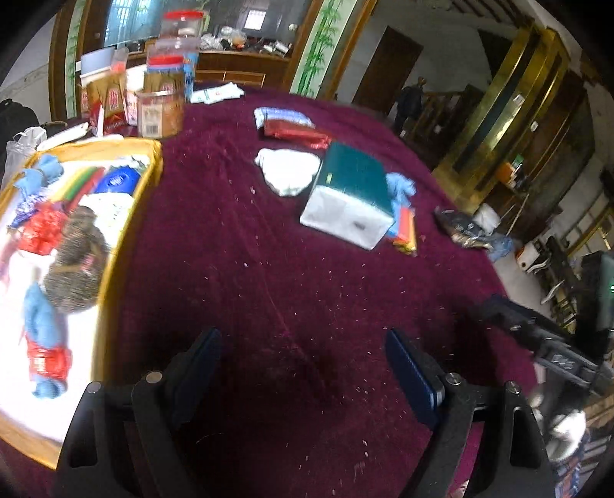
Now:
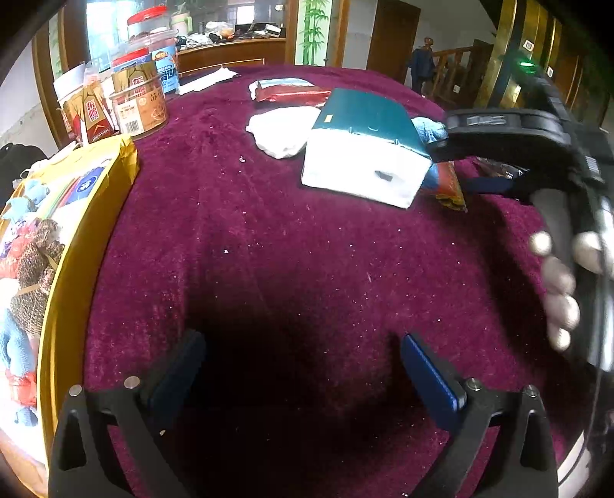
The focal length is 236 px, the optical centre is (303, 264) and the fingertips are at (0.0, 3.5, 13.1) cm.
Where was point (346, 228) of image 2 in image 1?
[327, 259]
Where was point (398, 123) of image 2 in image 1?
[377, 185]
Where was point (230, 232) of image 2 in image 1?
[248, 251]
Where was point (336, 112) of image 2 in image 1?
[333, 170]
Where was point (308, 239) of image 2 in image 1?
[301, 264]
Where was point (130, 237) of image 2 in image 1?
[160, 239]
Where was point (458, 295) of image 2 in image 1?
[400, 314]
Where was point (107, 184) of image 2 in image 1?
[144, 187]
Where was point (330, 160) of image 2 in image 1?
[324, 209]
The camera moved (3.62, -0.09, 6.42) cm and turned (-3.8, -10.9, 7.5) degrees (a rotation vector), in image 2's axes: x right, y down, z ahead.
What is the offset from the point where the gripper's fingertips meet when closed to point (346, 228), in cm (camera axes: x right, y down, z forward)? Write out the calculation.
In image 1: (327, 259)
Lens distortion: small
Corrected for the turn = (327, 259) rotated by (3.8, 10.9, -7.5) degrees = (372, 237)
Shift in x = 372 - 346 = 26 px
Pixels from centre = 372 - 303 = 69 px
Depth = (focal length * move right - pixels from centre * move ahead) / shift = (236 * 3.62 - 69 * 6.42) / 26 = (854.32 - 442.98) / 26 = 411.34 / 26 = 15.8 cm
Right of the camera = (x - centre x) * depth / focal length = (346 - 303) * 15.8 / 236 = 2.9 cm
Down from the camera = (y - centre y) * depth / focal length = (228 - 264) * 15.8 / 236 = -2.4 cm
Offset = (right, down, depth) - fingertips = (2.9, -2.4, 15.8) - (0.0, 3.5, 13.1) = (2.9, -5.9, 2.7) cm
If I closed now, would that point be between the fingertips? no
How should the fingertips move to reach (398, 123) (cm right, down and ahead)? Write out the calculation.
In image 1: (377, 185)
Lens distortion: too large to triangulate
Depth: about 16.1 cm
Right of the camera: about 8.0 cm
Down from the camera: about -11.9 cm
Offset = (right, down, depth) - fingertips = (8.0, -11.9, 16.1) - (0.0, 3.5, 13.1) = (8.0, -15.4, 3.0) cm
If I closed now, would that point be between the fingertips? no
